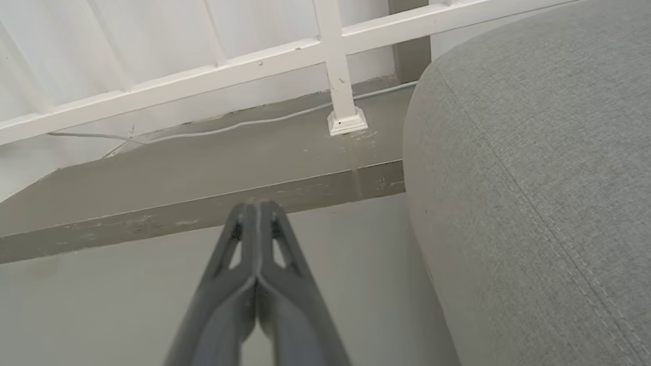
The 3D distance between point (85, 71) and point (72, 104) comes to 24.3 cm.
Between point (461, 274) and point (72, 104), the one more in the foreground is point (461, 274).
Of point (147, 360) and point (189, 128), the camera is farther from point (189, 128).
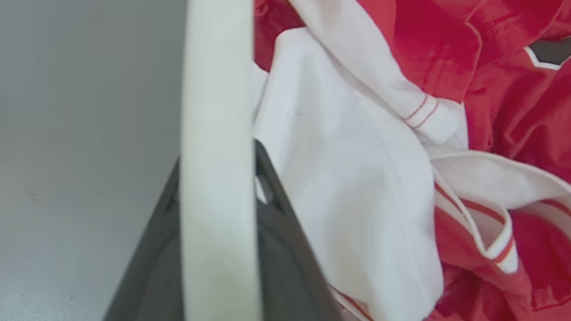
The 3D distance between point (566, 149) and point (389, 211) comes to 11.0 cm.
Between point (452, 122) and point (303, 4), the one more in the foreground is point (303, 4).
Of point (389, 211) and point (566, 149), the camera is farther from point (566, 149).
